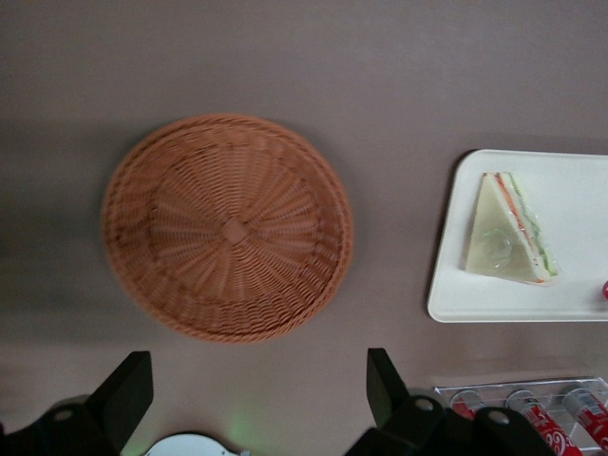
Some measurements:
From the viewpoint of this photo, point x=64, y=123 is 42 cm away.
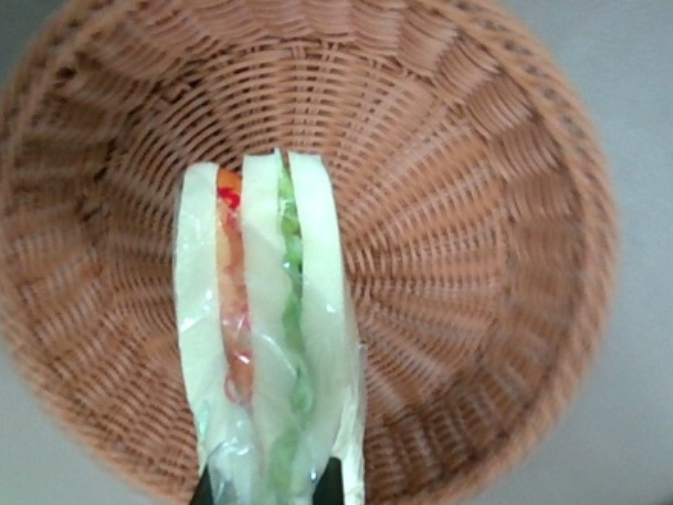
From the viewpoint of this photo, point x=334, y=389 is 14 cm away.
